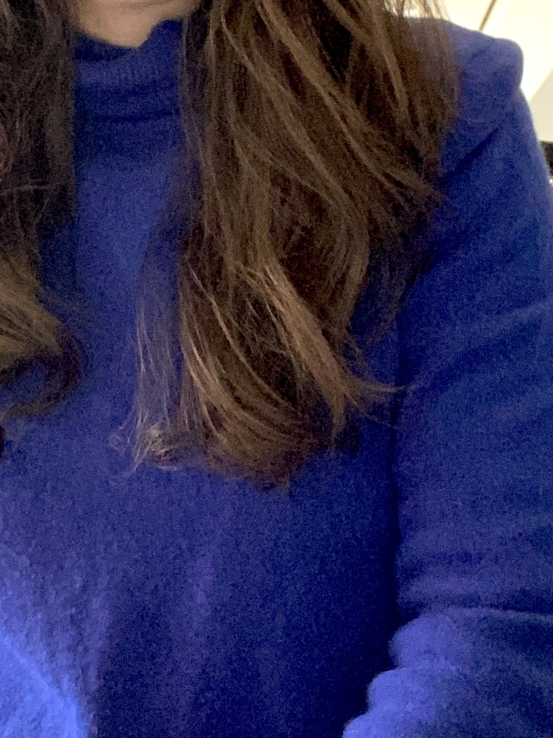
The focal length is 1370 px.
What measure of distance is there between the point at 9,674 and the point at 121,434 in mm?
162

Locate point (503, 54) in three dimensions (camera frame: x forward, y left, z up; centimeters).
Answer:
(89, -15, 20)

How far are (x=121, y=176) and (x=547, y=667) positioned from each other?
38 centimetres

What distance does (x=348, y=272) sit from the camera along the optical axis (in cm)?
80

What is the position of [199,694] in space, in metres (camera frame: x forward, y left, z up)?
(0.79, 0.04, -0.18)

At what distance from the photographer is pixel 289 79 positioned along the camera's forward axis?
840mm

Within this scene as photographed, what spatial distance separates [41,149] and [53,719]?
1.14ft

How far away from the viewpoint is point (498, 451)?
2.55 feet

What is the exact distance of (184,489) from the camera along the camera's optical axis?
2.61 feet

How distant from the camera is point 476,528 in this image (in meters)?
0.77

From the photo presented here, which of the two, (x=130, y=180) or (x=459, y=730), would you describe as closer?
(x=459, y=730)

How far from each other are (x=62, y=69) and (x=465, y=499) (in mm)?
380

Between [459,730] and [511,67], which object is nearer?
[459,730]

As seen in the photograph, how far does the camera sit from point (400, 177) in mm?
803

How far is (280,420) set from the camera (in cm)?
78

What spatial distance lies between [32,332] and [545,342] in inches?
11.7

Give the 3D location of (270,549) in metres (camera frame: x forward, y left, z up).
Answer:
(0.79, 0.00, -0.10)

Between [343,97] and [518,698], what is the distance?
0.35 m

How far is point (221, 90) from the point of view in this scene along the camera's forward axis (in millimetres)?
839

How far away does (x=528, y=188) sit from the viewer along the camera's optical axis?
84 cm
